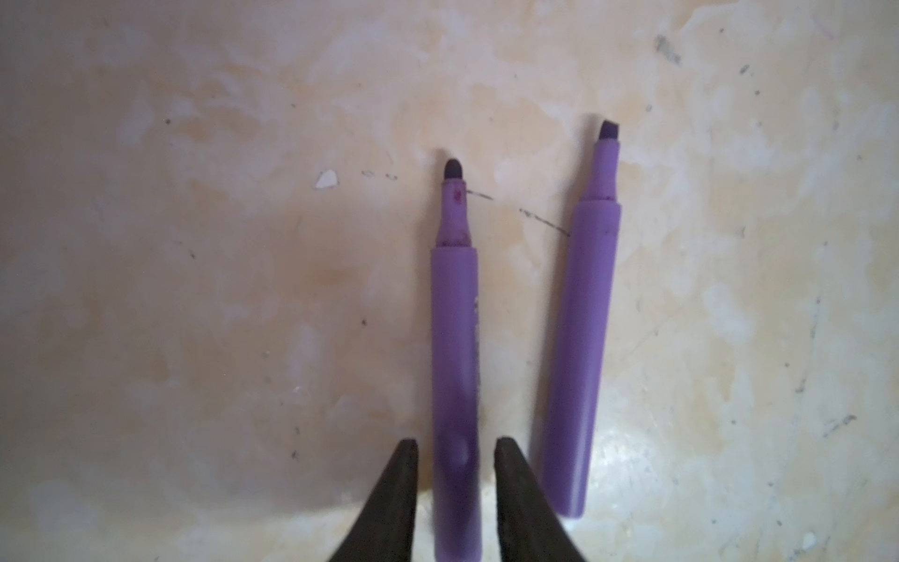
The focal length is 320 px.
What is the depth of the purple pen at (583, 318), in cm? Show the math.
True span ≈ 1.5 cm
Opposite edges: (559, 315), (606, 321)
Apparent span = sqrt((606 - 559)^2 + (321 - 315)^2) = 47 px
Depth = focal length * true span / apparent span = 320 * 1.5 / 47 = 10.2 cm
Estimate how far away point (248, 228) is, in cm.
9.9
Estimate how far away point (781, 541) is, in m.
0.122
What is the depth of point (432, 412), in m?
0.098
